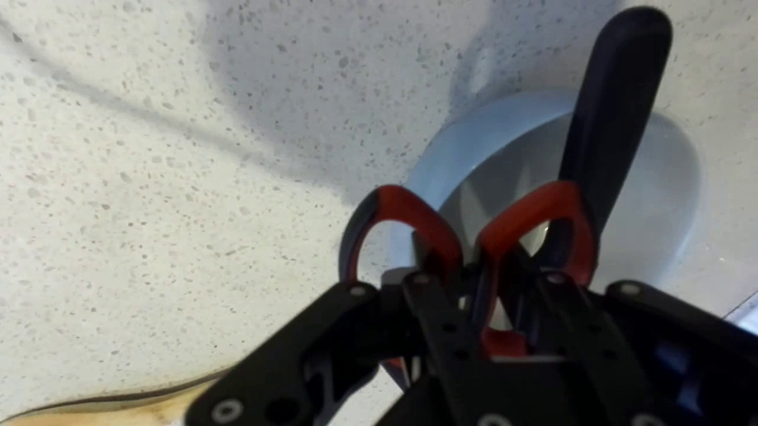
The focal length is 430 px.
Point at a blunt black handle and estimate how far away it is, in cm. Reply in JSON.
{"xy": [632, 43], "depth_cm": 16.0}
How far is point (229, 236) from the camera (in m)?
0.244
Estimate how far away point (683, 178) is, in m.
0.235
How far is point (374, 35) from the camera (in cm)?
21.0
